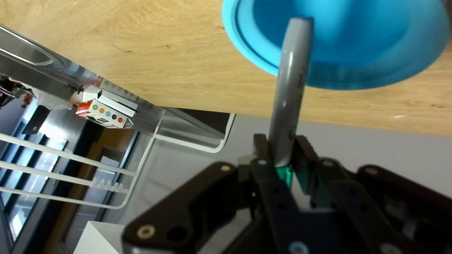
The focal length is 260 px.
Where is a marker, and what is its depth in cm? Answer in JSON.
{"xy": [290, 84], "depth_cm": 13.2}
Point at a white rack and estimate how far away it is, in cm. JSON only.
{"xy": [141, 162], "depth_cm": 144.4}
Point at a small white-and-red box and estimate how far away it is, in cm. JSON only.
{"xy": [106, 113], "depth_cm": 112.1}
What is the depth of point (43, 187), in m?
2.461
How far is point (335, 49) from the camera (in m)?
0.152
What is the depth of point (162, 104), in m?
0.765
